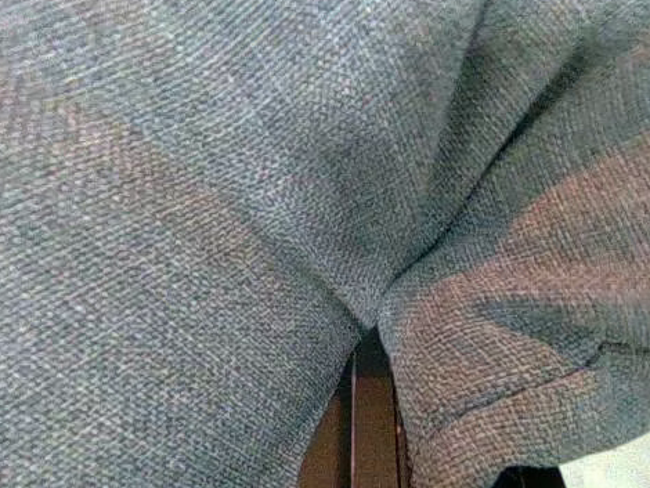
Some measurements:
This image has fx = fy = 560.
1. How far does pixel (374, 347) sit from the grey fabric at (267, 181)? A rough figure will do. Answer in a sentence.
The grey fabric at (267, 181) and pixel (374, 347) sit about 0.03m from each other.
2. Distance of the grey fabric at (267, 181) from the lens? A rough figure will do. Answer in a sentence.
The grey fabric at (267, 181) is at a depth of 0.07m.
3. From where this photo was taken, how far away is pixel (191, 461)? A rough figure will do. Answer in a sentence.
Relative to the camera, pixel (191, 461) sits at a depth of 0.07m.
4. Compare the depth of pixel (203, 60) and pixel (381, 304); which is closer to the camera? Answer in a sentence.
Between pixel (203, 60) and pixel (381, 304), the lens is nearest to pixel (203, 60).
